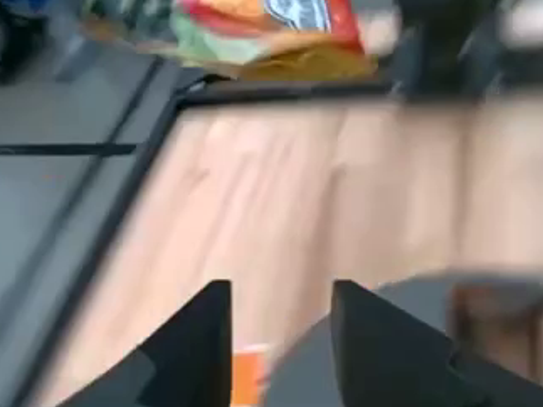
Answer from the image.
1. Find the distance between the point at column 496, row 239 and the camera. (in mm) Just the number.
529
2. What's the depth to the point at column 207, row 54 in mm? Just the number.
254
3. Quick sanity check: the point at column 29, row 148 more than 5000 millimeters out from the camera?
No.
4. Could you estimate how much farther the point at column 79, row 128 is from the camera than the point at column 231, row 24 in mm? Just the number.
2192
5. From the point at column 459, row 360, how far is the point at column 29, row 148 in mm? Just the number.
2637
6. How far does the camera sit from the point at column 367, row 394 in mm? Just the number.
87
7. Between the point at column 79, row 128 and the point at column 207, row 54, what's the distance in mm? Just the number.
2355
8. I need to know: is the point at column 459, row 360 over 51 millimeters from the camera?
Yes.
